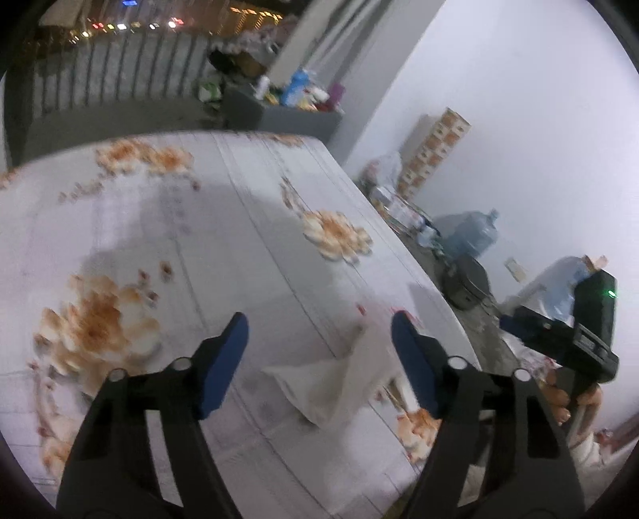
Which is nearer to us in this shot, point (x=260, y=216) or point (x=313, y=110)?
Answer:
Point (x=260, y=216).
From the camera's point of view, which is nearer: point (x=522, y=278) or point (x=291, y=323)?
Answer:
Point (x=291, y=323).
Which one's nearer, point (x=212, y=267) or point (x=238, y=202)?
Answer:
Point (x=212, y=267).
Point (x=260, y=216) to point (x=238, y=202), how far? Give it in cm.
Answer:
Approx. 3.7 centimetres.
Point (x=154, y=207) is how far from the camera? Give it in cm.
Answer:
Approx. 24.2 centimetres.
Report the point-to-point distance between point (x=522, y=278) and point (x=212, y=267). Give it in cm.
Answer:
Approx. 186.9 centimetres.
